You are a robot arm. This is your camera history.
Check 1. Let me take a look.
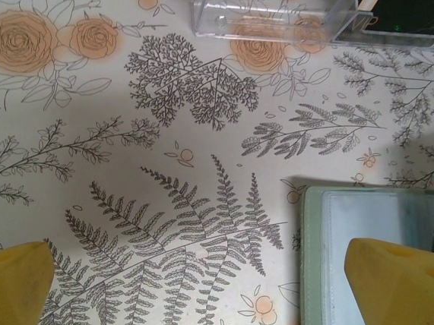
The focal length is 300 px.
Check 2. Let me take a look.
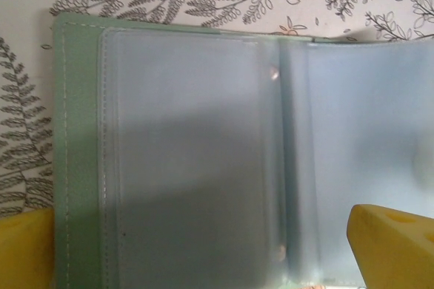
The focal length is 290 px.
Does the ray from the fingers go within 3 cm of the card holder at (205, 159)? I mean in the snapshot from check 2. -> Yes.
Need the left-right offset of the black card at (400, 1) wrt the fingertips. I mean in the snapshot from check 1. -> Right 13.3 cm.
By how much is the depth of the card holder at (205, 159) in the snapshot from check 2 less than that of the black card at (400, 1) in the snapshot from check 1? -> 8.7 cm.
